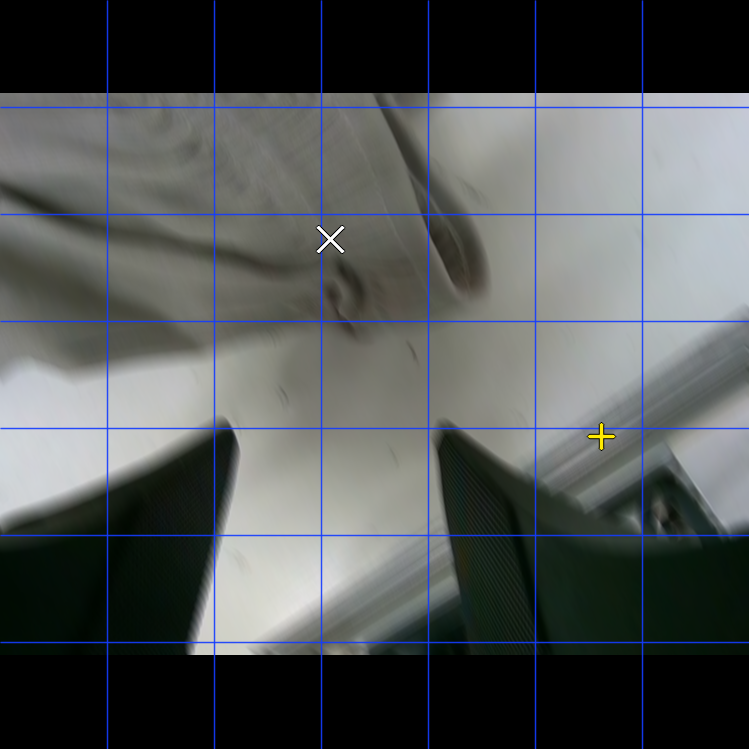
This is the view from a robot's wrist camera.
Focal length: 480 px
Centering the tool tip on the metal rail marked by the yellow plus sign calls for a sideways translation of 0.124 m to the right.
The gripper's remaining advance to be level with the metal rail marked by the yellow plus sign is 0.044 m.
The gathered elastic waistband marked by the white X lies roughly 0.059 m from the fingertips.
